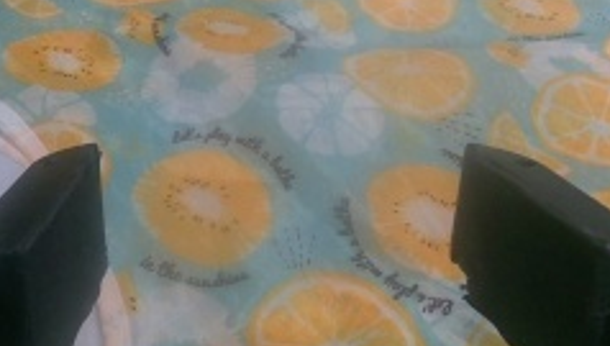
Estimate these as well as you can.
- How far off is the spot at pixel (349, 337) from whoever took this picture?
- Close to 172 mm.
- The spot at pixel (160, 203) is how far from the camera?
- 188 mm, roughly.
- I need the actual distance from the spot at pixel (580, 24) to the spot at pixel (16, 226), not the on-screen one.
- Roughly 271 mm.
